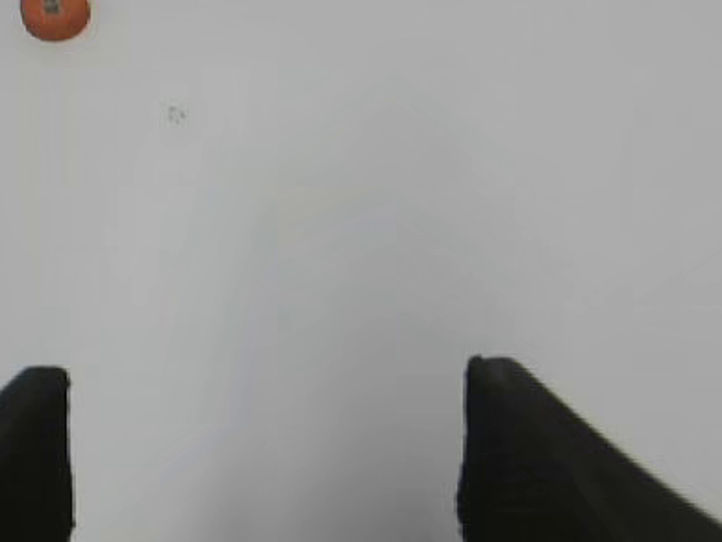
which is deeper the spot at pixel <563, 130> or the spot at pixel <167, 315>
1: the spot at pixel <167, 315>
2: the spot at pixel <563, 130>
2
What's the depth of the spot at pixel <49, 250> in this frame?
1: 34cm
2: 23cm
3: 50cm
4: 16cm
1
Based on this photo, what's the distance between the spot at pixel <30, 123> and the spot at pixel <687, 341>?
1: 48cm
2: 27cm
2
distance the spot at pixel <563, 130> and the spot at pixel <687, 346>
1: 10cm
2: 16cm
1
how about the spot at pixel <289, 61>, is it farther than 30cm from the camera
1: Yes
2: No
1
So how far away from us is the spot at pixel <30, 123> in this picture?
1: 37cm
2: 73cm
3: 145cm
1
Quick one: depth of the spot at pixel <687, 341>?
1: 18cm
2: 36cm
2
